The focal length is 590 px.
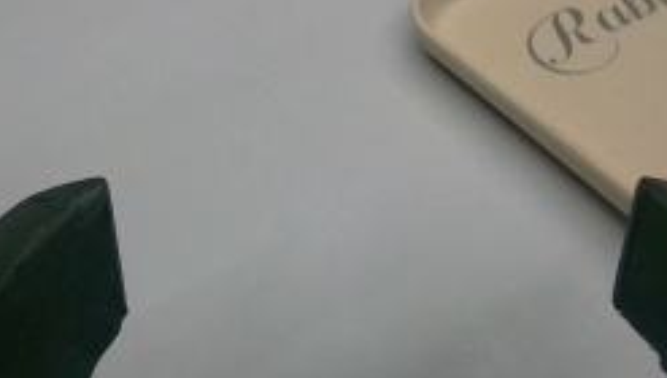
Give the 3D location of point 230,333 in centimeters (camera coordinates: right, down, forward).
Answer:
(-2.6, 3.7, 14.7)

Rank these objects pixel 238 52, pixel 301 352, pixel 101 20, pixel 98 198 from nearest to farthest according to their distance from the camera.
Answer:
pixel 98 198, pixel 301 352, pixel 238 52, pixel 101 20

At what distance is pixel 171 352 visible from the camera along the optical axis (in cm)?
14.5

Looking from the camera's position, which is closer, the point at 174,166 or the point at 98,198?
the point at 98,198

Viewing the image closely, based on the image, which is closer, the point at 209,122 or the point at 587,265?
the point at 587,265

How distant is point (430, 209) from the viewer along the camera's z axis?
166 millimetres

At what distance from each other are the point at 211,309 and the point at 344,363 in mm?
39

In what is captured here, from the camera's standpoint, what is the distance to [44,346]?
2.88 inches

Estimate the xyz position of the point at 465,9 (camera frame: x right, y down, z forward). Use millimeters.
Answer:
(49, -65, 220)

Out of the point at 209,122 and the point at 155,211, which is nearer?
the point at 155,211

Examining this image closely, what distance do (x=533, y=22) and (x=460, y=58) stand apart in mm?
40

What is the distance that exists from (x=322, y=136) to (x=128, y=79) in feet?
0.275

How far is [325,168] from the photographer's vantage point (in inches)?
7.14

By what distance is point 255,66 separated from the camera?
0.219 metres

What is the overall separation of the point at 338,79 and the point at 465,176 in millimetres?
62

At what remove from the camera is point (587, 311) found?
0.140 m

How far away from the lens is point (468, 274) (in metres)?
0.150

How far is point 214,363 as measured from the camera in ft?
0.465

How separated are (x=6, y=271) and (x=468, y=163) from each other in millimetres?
134

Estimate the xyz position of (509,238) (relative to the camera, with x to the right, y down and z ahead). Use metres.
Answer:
(0.047, 0.014, 0.156)

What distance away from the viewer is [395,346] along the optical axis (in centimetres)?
14.0

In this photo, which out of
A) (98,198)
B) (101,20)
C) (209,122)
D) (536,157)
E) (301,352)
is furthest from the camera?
(101,20)
